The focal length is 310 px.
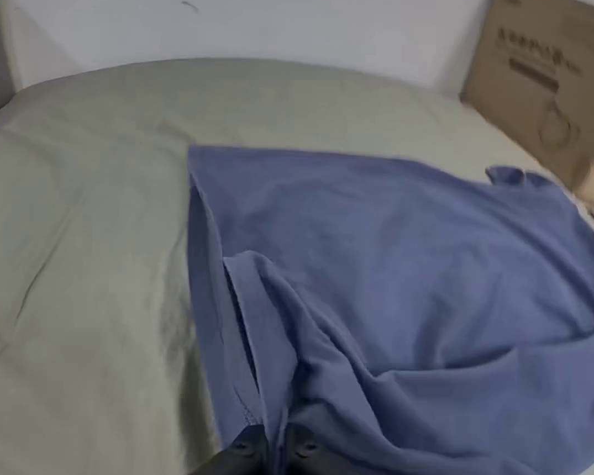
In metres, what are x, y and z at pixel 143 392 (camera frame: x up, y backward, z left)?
(-0.083, -0.143, 0.084)

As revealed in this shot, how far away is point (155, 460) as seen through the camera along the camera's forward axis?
4.59 inches

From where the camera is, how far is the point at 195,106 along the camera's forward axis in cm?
47.0

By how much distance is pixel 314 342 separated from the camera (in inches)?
6.87

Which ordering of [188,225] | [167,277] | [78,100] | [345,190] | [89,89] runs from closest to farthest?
[167,277] < [188,225] < [345,190] < [78,100] < [89,89]

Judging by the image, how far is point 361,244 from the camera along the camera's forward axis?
0.25 metres

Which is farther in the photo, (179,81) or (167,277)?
(179,81)

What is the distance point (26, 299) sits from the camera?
0.560 ft

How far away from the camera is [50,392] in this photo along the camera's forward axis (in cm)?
12.8

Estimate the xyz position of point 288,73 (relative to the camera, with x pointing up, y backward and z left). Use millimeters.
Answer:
(415, -729, 17)

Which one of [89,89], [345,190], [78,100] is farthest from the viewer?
[89,89]

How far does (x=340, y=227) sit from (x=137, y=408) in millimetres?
200

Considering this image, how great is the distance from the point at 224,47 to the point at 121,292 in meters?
0.89

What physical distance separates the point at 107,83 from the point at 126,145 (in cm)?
43.5

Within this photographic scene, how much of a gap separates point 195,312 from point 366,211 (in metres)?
0.17

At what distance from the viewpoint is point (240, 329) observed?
6.89 inches

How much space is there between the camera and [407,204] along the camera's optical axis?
0.30m

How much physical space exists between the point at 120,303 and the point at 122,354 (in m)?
0.04

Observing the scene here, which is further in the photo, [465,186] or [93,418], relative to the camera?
[465,186]

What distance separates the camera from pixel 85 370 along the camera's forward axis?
0.472 feet

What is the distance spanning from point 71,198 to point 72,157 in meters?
0.10

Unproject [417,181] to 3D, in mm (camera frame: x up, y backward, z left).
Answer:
(67, -343, -137)

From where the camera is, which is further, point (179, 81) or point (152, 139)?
point (179, 81)
